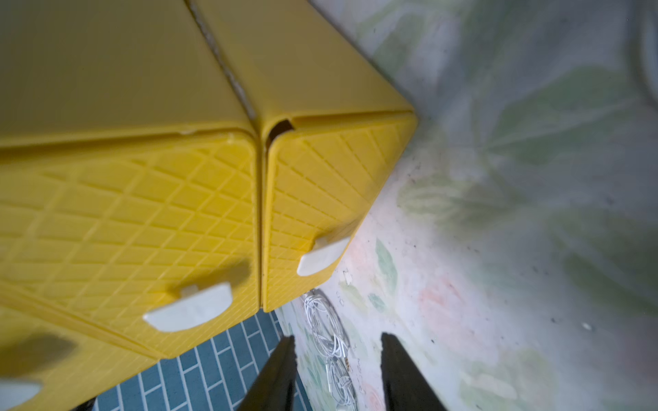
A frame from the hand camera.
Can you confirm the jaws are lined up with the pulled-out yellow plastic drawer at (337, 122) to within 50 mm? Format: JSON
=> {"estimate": false}
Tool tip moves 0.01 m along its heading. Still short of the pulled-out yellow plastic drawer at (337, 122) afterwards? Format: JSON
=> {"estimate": true}
